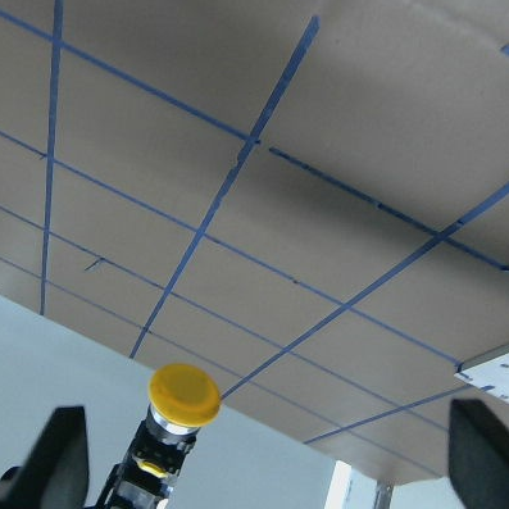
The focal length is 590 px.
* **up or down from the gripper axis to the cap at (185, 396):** down
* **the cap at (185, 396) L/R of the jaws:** left
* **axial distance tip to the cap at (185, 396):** 22 centimeters
